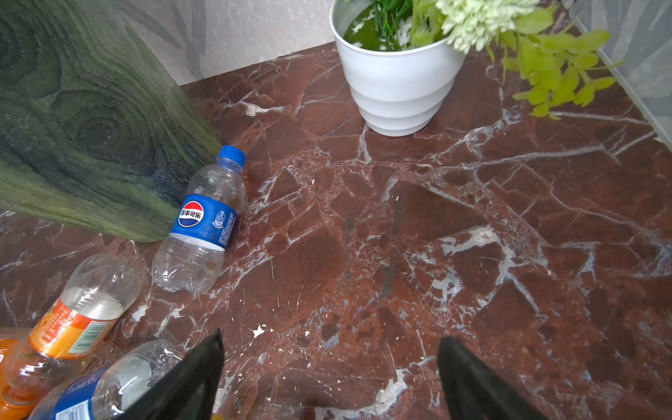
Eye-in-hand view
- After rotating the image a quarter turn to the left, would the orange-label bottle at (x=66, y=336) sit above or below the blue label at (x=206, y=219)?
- below
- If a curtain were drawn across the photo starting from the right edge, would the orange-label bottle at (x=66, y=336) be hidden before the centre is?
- no
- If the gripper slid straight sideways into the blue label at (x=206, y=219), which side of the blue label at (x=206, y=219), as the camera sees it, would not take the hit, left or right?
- left
